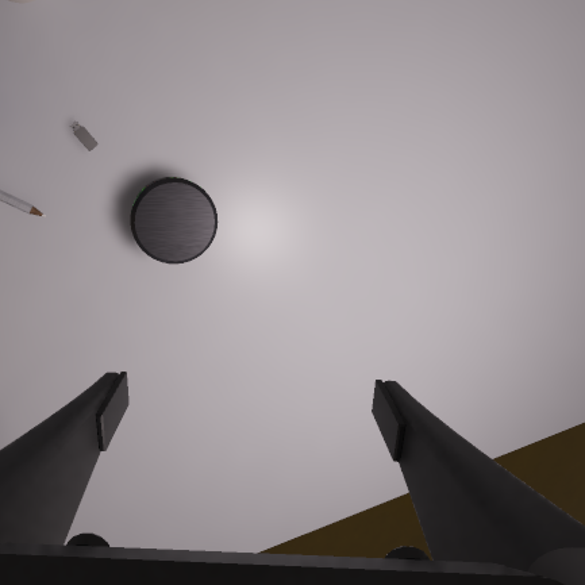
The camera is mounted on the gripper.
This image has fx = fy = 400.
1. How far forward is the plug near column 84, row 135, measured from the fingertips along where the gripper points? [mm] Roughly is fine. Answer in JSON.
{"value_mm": 293}
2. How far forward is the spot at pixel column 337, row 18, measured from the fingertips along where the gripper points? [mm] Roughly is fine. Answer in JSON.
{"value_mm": 376}
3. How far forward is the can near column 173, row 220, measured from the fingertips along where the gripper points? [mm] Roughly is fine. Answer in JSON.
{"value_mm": 286}
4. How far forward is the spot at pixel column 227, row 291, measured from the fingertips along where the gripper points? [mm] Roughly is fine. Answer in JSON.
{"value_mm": 334}
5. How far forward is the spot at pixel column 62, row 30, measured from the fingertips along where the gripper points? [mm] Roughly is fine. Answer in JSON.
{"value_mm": 300}
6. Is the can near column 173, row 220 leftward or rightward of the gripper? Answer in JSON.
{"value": "left"}
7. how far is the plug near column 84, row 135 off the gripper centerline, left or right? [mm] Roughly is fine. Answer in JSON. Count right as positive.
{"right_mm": -160}
